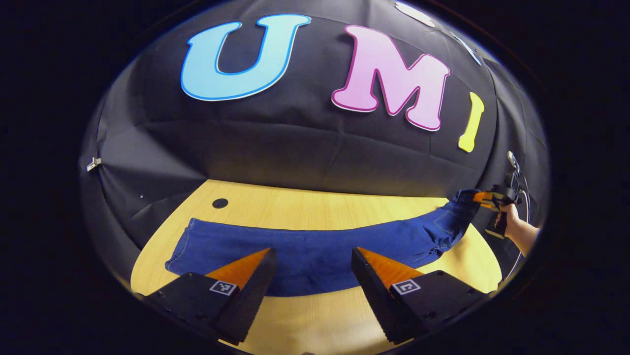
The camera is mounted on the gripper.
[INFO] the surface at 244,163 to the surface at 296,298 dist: 17.5 in.
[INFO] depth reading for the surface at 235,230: 13.8 in.
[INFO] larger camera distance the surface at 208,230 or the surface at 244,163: The surface at 244,163.
